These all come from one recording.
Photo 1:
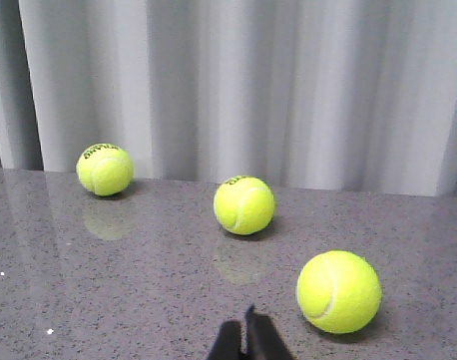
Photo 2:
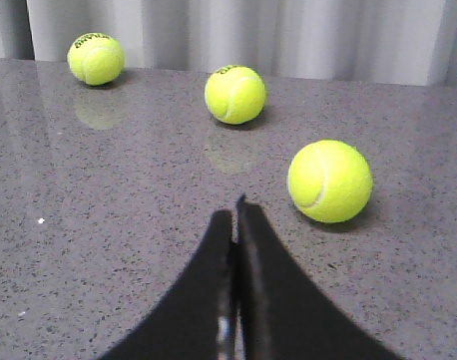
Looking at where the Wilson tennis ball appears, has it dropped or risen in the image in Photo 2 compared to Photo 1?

Risen

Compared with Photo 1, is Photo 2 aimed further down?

Yes

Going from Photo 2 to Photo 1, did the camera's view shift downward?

No

